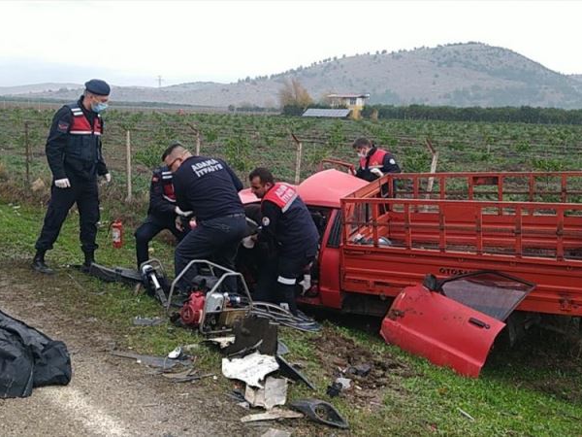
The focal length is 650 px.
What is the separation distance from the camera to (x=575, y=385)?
19.7ft

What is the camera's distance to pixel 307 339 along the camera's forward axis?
18.2 feet

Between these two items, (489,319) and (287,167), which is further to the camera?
(287,167)

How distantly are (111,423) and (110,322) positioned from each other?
1832mm

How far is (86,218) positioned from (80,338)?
222cm

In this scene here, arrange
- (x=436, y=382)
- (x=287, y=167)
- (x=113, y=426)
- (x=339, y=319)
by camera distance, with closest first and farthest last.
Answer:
(x=113, y=426), (x=436, y=382), (x=339, y=319), (x=287, y=167)

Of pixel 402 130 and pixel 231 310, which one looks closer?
pixel 231 310

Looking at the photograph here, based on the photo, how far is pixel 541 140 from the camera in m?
31.4

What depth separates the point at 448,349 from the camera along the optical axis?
18.2ft

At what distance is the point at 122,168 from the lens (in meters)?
17.6

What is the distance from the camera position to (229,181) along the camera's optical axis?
6.16 meters

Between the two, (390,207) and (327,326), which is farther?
(390,207)

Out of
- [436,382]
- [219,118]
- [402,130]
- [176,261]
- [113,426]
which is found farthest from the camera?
[219,118]

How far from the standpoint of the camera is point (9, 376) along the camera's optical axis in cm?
402

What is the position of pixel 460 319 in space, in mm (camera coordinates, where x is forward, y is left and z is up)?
(5533, -1421, -844)

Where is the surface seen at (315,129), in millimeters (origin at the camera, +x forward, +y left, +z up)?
(41461, -1564, 5651)

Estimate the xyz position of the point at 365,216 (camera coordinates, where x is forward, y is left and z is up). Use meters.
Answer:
(7.23, -0.82, 0.03)

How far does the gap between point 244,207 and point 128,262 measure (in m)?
2.05

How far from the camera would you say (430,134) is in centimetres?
3570

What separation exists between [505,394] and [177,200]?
3.35 metres

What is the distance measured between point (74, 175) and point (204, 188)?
173cm

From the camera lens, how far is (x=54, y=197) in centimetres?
682

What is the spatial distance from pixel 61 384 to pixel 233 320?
1.51 meters
